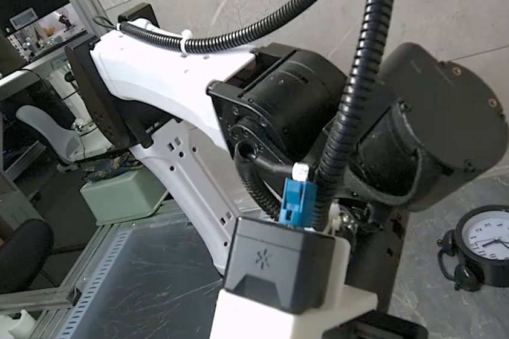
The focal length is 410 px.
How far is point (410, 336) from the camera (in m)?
0.192
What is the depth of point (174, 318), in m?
0.702
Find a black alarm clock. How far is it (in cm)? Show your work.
Position in the image: (501, 245)
Opposite edges: (490, 205), (499, 287)
Apparent span = sqrt((499 - 490)^2 + (287 - 205)^2) = 82 px
True span: about 10.8 cm
Depth = focal length * true span / apparent span = 410 * 10.8 / 82 = 54.0 cm
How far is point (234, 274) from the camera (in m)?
0.144
